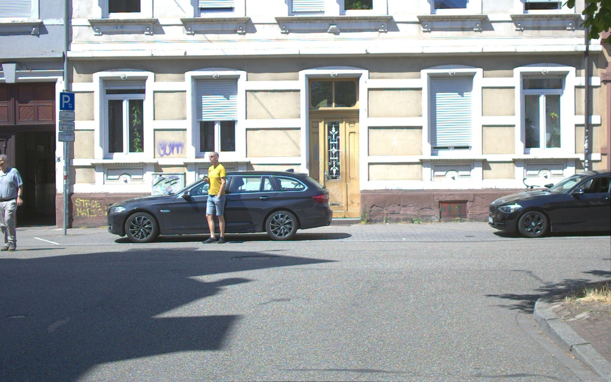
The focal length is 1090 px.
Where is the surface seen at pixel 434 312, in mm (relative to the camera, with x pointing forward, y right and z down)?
(11480, 1376, 1308)

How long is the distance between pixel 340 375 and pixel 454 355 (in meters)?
1.25

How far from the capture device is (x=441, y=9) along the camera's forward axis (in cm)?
2782

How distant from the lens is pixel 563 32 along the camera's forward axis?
27635 millimetres

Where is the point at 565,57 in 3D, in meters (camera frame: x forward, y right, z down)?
(27.67, 6.64, -3.26)

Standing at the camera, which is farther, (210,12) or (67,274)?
(210,12)

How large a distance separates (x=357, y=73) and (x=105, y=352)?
19.2 metres

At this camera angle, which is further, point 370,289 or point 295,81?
point 295,81

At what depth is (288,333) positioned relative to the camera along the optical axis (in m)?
9.98

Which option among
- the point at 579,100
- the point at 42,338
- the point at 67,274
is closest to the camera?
the point at 42,338

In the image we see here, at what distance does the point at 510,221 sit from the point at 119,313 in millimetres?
13184

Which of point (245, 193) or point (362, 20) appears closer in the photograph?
point (245, 193)

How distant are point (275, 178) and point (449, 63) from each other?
6803 mm

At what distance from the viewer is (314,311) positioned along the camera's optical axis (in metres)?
11.5

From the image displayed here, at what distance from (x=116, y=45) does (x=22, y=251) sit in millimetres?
8490

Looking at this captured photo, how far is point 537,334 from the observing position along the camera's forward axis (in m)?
10.1

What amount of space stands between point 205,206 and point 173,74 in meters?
6.03

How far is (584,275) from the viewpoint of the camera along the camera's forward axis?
48.5 feet

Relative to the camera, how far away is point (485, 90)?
2771 centimetres

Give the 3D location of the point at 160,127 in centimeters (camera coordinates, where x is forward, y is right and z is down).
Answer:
(2788, -366, -152)

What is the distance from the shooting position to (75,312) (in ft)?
39.0

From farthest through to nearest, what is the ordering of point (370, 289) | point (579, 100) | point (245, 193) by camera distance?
point (579, 100)
point (245, 193)
point (370, 289)

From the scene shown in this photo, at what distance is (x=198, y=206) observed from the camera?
75.4ft
